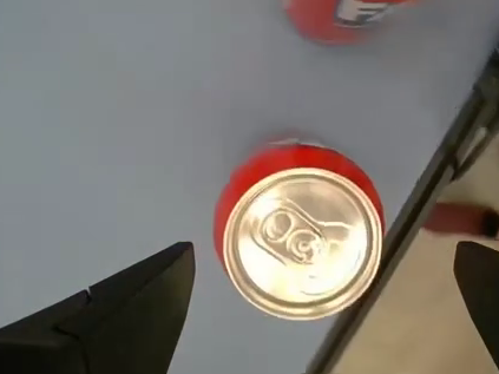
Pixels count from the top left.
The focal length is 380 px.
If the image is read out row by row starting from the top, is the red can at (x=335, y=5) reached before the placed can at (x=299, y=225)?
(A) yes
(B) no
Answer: A
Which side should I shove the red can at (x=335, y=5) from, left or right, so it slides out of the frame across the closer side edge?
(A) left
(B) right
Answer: A
